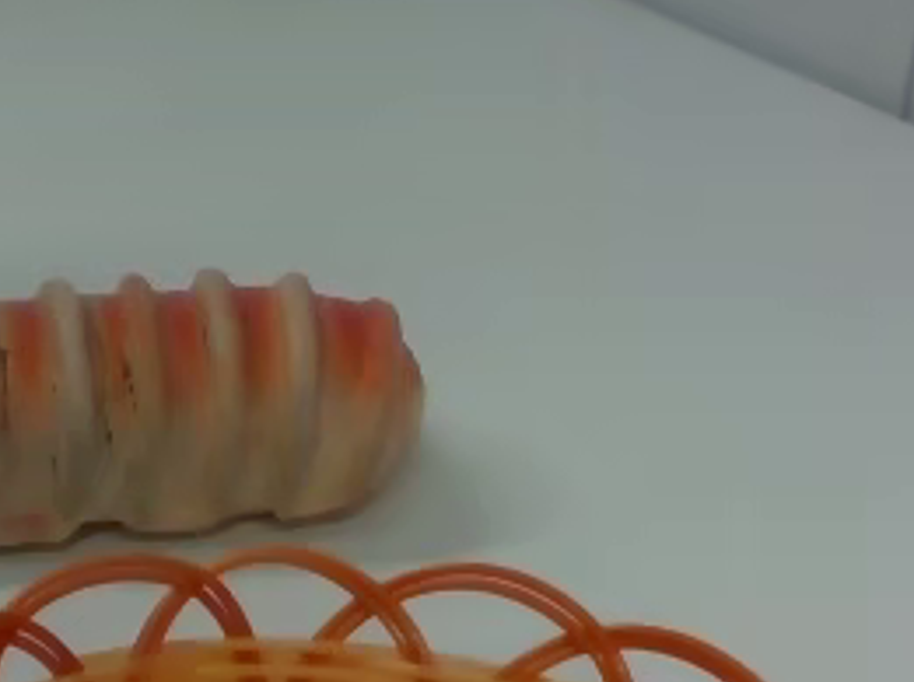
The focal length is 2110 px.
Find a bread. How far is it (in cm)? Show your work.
Position in the image: (61, 407)
Opposite edges: (42, 293), (64, 540)
Size in the image = sqrt((64 - 42)^2 + (540 - 293)^2) = 248 px
True size ≈ 5.0 cm
Distance = focal length * true size / size in the image = 2110 * 5.0 / 248 = 42.5 cm
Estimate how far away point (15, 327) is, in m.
0.42
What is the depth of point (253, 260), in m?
0.55
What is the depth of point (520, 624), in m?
0.39
